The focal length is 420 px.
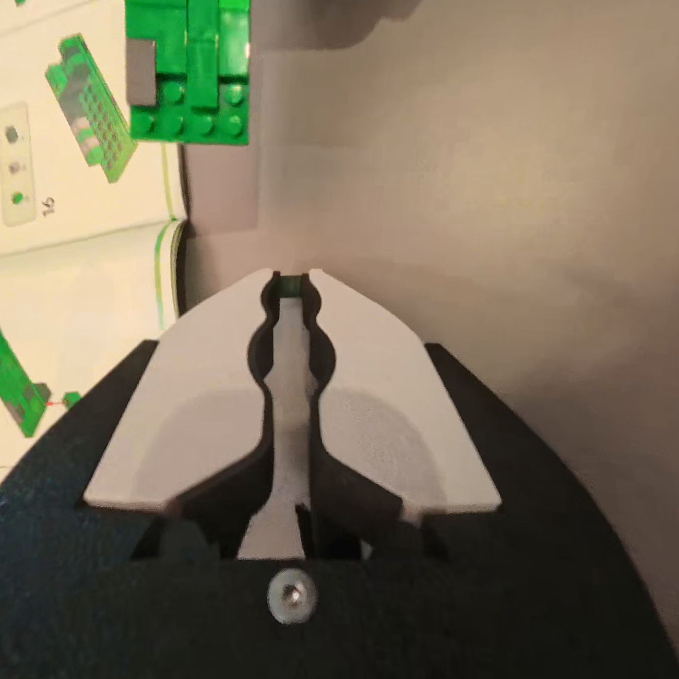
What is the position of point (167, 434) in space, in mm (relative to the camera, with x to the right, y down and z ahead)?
(-31, 16, 72)

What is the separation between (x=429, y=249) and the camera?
14.6cm

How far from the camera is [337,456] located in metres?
0.073

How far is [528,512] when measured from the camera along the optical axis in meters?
0.069

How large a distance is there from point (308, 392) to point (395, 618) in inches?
4.10

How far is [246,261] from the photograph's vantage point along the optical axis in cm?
15.5

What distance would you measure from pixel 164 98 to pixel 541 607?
12.7 cm

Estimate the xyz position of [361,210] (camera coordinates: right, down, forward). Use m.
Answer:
(0.007, -0.047, 0.149)

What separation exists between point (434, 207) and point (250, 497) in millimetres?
112

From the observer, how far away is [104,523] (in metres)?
0.059

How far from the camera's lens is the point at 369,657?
1.92 inches

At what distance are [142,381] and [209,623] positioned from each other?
0.155 feet

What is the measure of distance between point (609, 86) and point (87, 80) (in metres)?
0.194

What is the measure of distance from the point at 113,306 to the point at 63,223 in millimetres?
53

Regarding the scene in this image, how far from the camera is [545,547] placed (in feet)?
0.214

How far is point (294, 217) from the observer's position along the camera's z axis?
152mm

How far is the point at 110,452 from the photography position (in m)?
0.068

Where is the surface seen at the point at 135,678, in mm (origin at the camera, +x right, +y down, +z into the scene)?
(-21, 35, 44)
